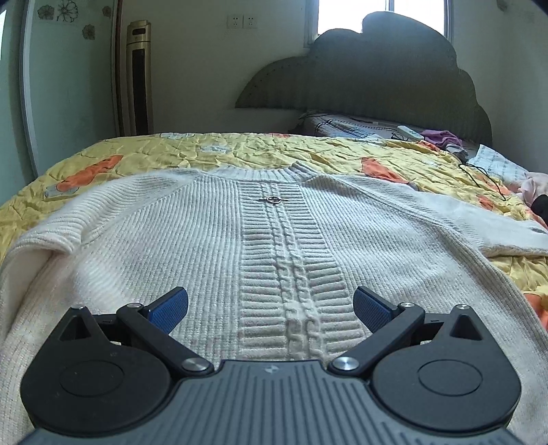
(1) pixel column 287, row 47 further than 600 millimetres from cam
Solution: Yep
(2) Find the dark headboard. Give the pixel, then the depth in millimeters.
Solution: column 376, row 75, 1297 millimetres
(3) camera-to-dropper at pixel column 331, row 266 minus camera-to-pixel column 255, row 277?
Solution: I'd need a view that shows the dropper, and this one doesn't.
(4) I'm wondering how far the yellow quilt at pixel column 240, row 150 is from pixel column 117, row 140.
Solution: About 426 millimetres
